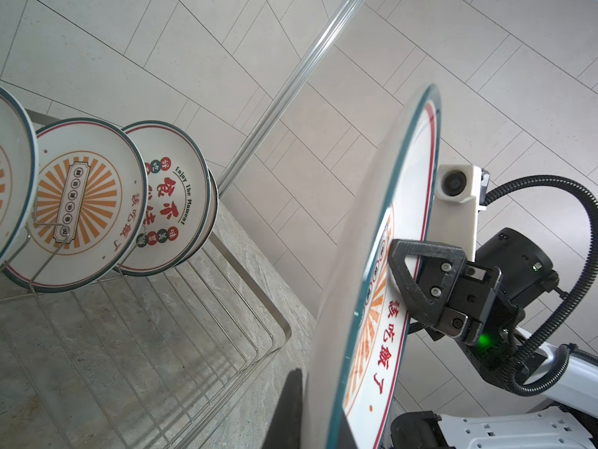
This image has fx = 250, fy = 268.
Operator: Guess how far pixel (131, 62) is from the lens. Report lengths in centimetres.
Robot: around 49 centimetres
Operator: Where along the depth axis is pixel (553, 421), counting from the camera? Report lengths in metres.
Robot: around 0.33 metres
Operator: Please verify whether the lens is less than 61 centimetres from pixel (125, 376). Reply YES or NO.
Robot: YES
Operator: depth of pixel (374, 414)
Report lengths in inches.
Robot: around 7 inches
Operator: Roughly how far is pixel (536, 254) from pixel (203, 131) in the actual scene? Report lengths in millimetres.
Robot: around 732 millimetres
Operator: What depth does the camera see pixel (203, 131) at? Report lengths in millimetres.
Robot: around 707 millimetres
